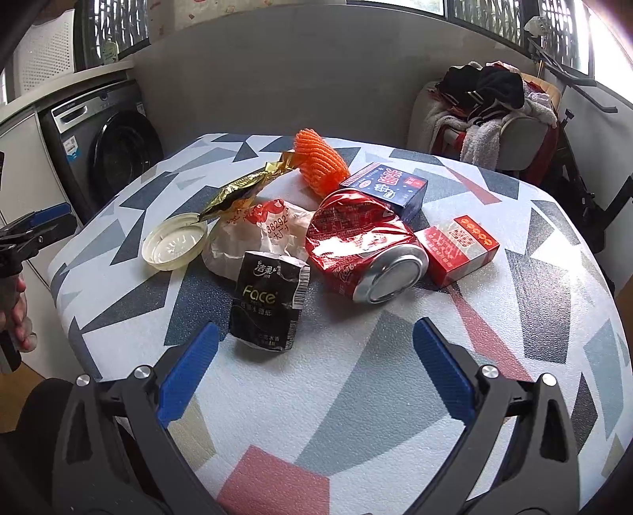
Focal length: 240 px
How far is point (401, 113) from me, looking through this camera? 1.061 metres
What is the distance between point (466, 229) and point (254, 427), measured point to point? 0.263 metres
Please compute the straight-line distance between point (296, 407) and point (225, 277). 0.142 metres
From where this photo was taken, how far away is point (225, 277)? 0.230 metres
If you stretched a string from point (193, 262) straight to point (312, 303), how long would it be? 0.144 metres
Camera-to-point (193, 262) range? 0.247 metres
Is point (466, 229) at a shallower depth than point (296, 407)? No
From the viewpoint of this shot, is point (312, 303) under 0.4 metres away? Yes
